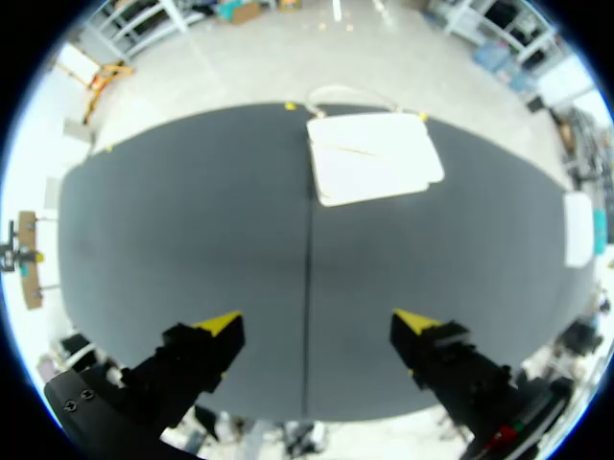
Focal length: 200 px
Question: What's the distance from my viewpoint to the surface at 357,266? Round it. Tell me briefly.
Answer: From the viewpoint of this photo, the surface at 357,266 is 32 cm away.

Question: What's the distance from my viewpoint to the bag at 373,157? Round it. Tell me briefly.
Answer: From the viewpoint of this photo, the bag at 373,157 is 26 cm away.

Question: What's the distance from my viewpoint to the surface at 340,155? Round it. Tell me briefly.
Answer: From the viewpoint of this photo, the surface at 340,155 is 26 cm away.

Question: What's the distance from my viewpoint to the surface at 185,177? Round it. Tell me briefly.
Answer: From the viewpoint of this photo, the surface at 185,177 is 32 cm away.

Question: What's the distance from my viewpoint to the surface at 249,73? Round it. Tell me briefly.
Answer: From the viewpoint of this photo, the surface at 249,73 is 106 cm away.

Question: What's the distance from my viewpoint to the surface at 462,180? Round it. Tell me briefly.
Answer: From the viewpoint of this photo, the surface at 462,180 is 33 cm away.

